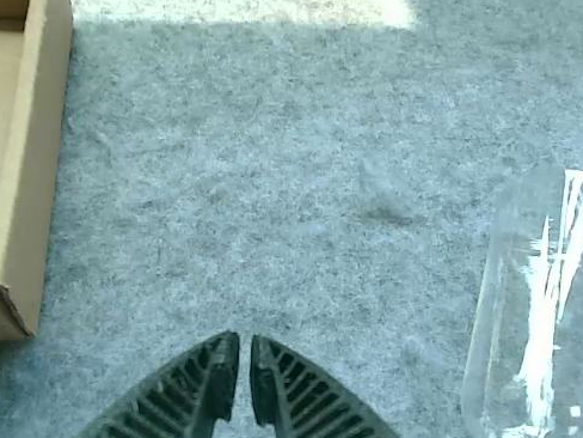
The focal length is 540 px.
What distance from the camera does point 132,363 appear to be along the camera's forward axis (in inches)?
6.65

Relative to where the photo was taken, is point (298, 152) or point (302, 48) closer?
point (298, 152)

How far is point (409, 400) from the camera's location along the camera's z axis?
174mm

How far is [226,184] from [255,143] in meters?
0.03

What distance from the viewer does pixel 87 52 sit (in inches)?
9.40

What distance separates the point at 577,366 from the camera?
0.19 meters

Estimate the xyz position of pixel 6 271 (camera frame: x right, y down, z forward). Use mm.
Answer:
(-74, 14, 139)

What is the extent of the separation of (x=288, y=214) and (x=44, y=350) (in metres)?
0.10

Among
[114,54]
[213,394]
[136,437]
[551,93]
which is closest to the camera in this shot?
[136,437]

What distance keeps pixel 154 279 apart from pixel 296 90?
109mm

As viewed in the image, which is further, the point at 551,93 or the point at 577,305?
the point at 551,93

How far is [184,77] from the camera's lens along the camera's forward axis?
238 millimetres

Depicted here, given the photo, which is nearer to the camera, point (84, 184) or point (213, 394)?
point (213, 394)

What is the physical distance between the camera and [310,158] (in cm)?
22.2

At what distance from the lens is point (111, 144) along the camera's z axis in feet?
0.70

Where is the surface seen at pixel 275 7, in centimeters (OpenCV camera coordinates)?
(-0.8, -10.3, 27.0)

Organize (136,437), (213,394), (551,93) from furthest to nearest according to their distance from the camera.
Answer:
1. (551,93)
2. (213,394)
3. (136,437)

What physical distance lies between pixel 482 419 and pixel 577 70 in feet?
0.62

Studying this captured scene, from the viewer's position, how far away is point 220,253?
19.4cm

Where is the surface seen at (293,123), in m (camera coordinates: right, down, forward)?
(0.001, -0.040, 0.231)

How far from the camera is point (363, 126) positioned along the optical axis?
23.6 centimetres
